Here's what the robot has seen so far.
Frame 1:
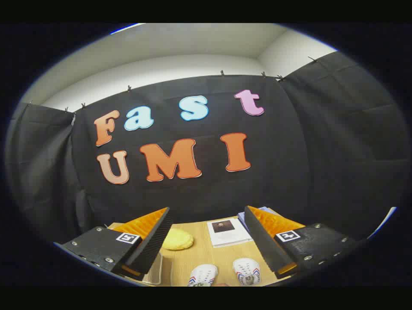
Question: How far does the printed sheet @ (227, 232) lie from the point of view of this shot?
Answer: Roughly 67.2 cm

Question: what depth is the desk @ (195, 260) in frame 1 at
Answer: Roughly 45.4 cm

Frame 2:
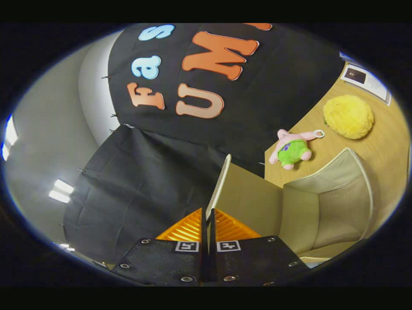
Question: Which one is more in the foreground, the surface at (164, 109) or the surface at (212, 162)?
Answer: The surface at (164, 109)

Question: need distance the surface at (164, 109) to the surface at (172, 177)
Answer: Roughly 54.8 cm

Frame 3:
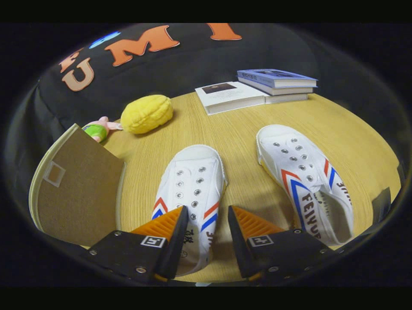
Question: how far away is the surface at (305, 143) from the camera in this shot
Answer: Roughly 16.1 cm

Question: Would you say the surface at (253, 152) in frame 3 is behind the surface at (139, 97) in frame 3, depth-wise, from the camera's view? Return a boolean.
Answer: False

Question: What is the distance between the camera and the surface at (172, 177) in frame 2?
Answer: Roughly 96.9 cm

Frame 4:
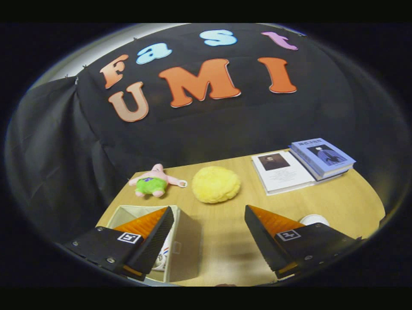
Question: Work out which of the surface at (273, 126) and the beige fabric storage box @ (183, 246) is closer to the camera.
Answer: The beige fabric storage box @ (183, 246)

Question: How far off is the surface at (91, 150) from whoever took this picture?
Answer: Roughly 84.6 cm

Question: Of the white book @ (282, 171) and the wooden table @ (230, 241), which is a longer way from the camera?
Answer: The white book

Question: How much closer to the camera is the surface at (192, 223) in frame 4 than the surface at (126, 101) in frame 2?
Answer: 57.6 cm

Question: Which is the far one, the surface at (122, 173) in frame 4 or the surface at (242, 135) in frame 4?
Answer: The surface at (122, 173) in frame 4

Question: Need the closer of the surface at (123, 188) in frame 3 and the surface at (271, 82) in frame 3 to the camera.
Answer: The surface at (123, 188) in frame 3

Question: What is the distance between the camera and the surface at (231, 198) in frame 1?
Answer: Roughly 87.5 cm

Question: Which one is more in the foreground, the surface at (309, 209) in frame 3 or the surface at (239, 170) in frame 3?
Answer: The surface at (309, 209) in frame 3

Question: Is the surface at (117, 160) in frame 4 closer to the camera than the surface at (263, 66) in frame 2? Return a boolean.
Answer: False

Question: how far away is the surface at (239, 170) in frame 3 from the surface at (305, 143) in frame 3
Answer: Roughly 11.1 cm

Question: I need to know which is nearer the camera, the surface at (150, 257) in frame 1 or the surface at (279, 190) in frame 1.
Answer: The surface at (150, 257) in frame 1

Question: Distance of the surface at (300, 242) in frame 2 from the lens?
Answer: Roughly 19.1 cm

